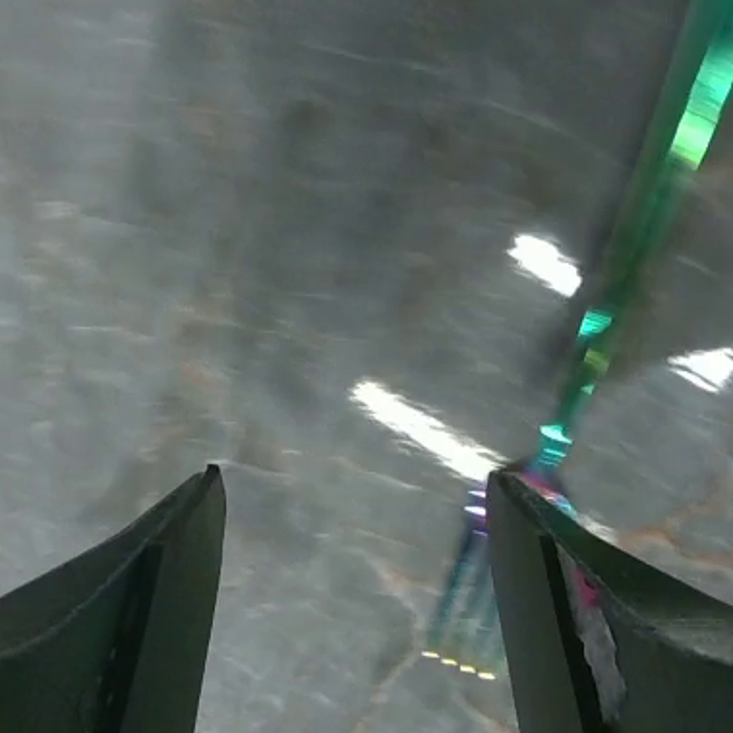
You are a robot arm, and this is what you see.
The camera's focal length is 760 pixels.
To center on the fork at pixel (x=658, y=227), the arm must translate right.
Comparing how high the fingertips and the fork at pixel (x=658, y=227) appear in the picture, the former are lower.
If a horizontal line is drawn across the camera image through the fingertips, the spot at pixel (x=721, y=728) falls below it.
